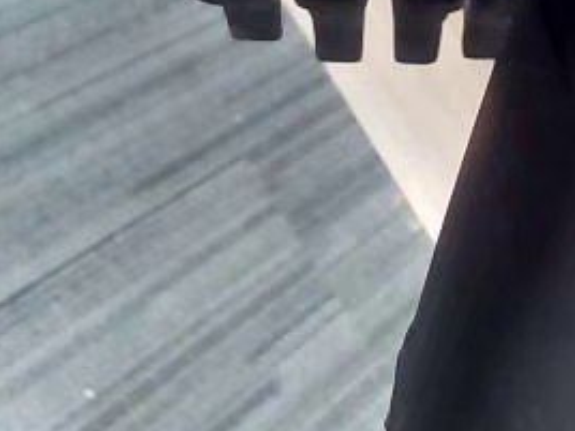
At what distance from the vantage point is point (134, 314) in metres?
0.609

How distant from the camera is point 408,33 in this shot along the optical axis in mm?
134

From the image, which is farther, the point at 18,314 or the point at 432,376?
the point at 18,314

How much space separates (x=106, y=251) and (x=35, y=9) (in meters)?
0.213

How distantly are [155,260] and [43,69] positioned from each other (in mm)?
186

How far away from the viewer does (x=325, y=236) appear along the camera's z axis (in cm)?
65.7

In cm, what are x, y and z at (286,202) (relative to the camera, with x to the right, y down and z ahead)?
(-0.1, -1.4, 64.7)

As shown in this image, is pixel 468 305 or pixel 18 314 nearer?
pixel 468 305

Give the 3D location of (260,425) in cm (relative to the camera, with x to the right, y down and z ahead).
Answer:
(-2.1, 19.3, 63.7)

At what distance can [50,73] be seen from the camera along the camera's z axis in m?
0.593

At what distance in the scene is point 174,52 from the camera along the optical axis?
621 millimetres

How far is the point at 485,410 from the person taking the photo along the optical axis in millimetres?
51

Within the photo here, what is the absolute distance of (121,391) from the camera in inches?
23.84

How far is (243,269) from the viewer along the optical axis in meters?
0.634

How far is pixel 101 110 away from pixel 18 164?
7.6 centimetres

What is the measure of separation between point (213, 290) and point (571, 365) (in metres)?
0.590

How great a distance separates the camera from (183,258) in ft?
2.036

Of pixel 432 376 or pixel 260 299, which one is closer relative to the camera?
pixel 432 376

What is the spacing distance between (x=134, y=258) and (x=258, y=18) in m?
0.492

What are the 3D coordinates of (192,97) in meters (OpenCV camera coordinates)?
(-0.087, -0.111, 0.625)
